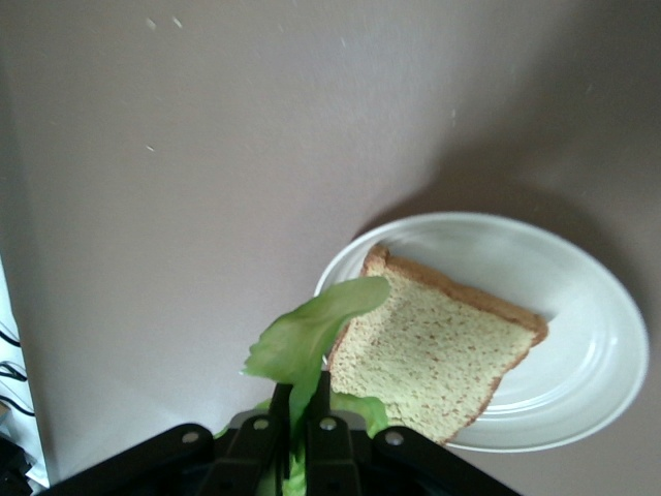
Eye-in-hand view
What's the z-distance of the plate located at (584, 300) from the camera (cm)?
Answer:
22.5 centimetres
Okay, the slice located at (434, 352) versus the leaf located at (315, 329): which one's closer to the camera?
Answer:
the leaf
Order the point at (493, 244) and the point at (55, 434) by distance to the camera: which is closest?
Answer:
the point at (493, 244)
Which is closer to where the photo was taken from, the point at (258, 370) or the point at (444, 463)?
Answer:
the point at (444, 463)
